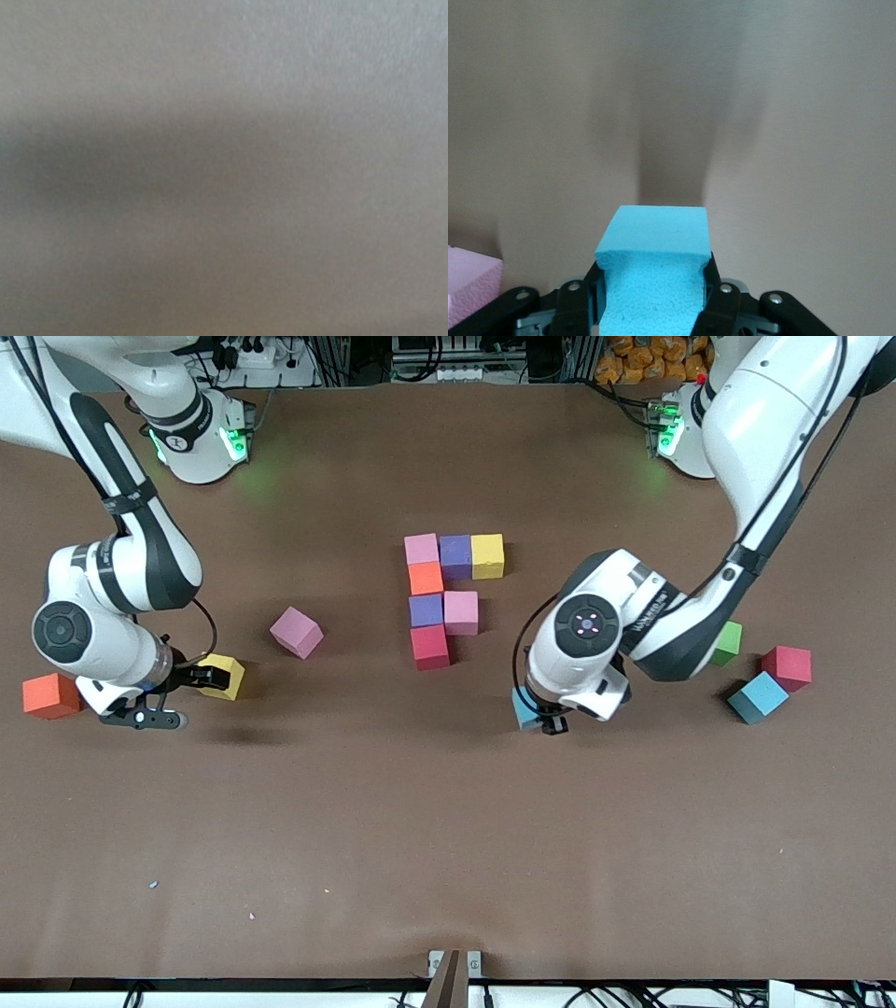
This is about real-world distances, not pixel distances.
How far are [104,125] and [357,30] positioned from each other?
0.275 ft

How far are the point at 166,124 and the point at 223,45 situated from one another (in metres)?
0.03

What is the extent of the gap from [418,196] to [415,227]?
0.42 inches

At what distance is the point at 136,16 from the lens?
0.20 m

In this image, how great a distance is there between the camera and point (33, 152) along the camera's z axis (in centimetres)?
20.4

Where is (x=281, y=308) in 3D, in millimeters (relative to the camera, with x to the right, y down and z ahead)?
(20, 48, 205)

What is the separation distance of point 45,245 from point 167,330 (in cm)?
5.0

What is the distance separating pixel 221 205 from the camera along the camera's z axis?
20.2 centimetres

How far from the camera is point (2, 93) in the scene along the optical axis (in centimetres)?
20.2

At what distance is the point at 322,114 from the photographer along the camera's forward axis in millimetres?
195

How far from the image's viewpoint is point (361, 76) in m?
0.19

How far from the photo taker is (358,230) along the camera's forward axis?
0.20 meters

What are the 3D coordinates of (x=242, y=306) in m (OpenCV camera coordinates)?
(0.006, 0.048, 0.207)

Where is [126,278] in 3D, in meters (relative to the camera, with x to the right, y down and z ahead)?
(-0.033, 0.038, 0.208)

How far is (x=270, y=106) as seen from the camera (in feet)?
0.64

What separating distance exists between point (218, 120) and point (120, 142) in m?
0.03

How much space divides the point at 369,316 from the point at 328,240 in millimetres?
31

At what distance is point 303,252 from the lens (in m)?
0.20
